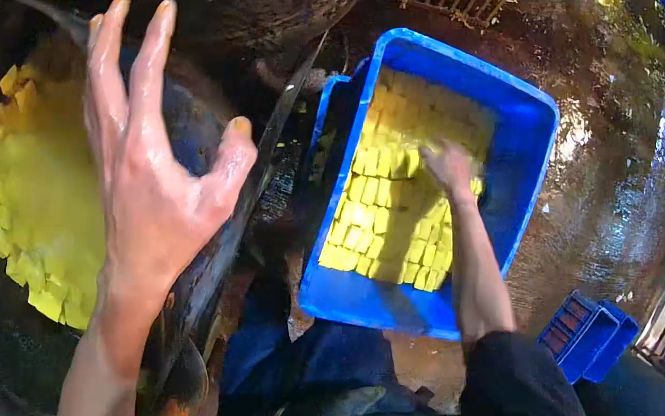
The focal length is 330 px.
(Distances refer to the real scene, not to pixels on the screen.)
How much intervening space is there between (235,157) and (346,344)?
48.9cm

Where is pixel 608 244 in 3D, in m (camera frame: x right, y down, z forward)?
(1.595, 0.256, 1.393)

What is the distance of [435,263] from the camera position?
2.273ft

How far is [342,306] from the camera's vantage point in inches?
22.46

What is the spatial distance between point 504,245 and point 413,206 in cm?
20.5

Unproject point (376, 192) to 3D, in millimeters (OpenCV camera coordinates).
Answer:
(87, -31, 652)

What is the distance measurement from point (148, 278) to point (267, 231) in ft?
3.499

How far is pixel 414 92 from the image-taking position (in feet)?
2.021

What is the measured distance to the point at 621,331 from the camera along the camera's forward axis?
125.0 centimetres

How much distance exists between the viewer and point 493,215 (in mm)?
622

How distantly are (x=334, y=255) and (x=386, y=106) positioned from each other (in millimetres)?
321

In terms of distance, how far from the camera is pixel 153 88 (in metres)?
0.144

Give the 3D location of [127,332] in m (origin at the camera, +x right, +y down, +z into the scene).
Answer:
(-0.124, 0.078, 0.160)

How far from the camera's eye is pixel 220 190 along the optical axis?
6.63 inches

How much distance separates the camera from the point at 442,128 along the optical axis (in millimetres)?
646

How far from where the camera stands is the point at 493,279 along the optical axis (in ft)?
1.290

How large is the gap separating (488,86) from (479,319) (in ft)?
1.502
